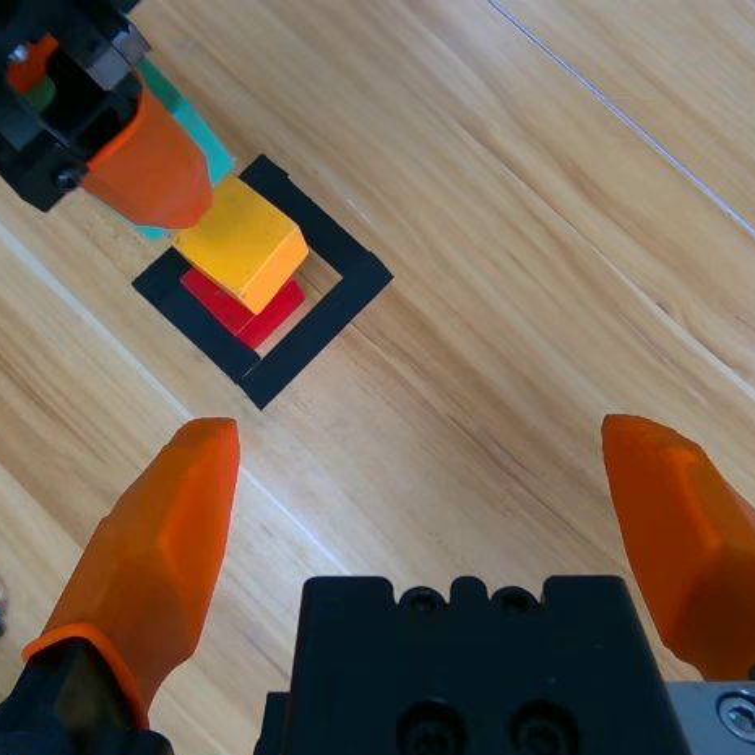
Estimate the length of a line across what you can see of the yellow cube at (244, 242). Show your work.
Physical size: about 4.1 cm
Endpoints: (214, 281), (273, 206)
Size in pixels = sqrt((273 - 214)^2 + (281 - 206)^2) = 95 px
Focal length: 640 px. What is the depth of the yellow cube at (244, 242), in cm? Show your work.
Depth = focal length * physical size / size in pixels = 640 * 4.1 / 95 = 27.6 cm
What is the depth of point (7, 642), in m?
0.333
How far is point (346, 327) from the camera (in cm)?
34.5
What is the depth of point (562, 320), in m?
0.344
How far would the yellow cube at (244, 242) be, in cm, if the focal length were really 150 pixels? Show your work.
Depth = focal length * physical size / size in pixels = 150 * 4.1 / 95 = 6.5 cm
